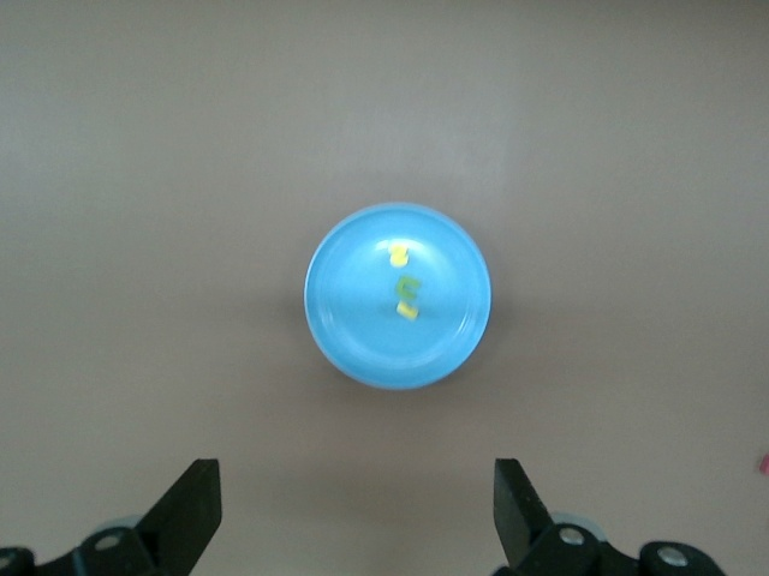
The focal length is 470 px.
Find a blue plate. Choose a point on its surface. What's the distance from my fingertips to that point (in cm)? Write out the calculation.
Where the fingertips would meet: pixel (359, 469), depth ≈ 16.4 cm
Blue plate: pixel (399, 285), depth ≈ 50.5 cm
Ahead = object depth - fingertip depth = 50.5 - 16.4 = 34.1 cm
Right of the fingertips ≈ 2.2 cm
Down from the fingertips ≈ -7.1 cm
Straight-line distance = √(ahead² + right² + down²) = √(34.1² + 2.2² + (-7.1)²) = 34.9 cm
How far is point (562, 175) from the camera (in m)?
0.49
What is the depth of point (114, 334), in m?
0.54
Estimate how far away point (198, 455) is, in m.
0.56
